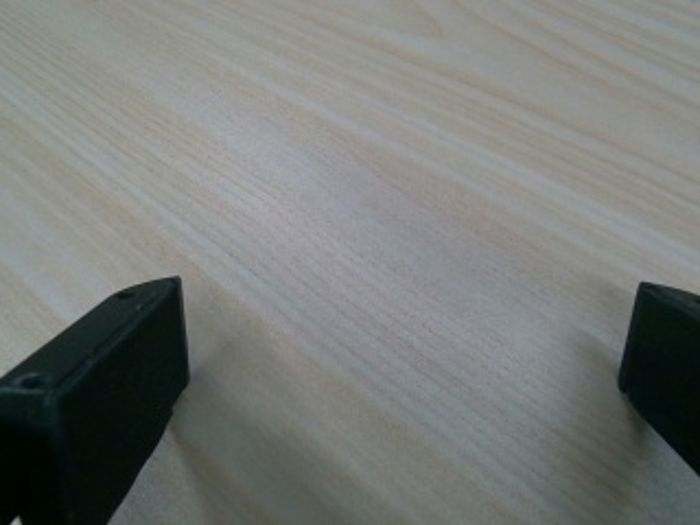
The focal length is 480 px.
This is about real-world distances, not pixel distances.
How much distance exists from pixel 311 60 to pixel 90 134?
67 millimetres

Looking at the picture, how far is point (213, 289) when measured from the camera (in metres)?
0.11

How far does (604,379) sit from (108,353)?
94 mm

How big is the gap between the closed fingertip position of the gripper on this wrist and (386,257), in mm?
10

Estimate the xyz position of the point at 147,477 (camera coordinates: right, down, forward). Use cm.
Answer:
(-3.9, 4.2, 9.2)

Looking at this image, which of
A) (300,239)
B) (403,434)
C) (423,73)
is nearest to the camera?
(403,434)

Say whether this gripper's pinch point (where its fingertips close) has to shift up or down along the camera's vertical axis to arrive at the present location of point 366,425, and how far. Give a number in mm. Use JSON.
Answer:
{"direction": "down", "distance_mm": 25}

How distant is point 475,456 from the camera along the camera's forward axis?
93 mm

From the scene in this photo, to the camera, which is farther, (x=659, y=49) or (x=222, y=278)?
(x=659, y=49)

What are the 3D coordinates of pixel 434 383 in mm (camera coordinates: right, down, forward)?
(18, 26, 100)

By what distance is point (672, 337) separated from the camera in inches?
2.91

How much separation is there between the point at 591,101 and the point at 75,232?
143 mm

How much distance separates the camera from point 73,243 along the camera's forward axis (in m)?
0.12

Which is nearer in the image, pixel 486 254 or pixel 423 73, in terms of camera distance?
pixel 486 254

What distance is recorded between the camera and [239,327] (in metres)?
0.11

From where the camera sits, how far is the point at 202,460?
0.09 m

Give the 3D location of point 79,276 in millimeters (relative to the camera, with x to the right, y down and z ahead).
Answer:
(-64, 3, 112)

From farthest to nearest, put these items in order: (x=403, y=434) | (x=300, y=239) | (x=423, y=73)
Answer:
(x=423, y=73)
(x=300, y=239)
(x=403, y=434)

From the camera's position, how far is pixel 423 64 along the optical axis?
0.14m

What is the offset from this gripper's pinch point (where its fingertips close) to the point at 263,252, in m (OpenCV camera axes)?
(-0.031, -0.011, 0.002)

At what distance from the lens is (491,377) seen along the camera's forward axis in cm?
10.0

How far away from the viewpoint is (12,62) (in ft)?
0.48

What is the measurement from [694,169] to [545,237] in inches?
1.87

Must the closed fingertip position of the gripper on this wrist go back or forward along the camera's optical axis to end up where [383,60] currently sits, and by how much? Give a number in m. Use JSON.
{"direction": "forward", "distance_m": 0.031}

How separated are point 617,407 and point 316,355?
0.209 feet

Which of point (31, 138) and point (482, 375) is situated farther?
point (31, 138)

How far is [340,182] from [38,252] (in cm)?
7.6
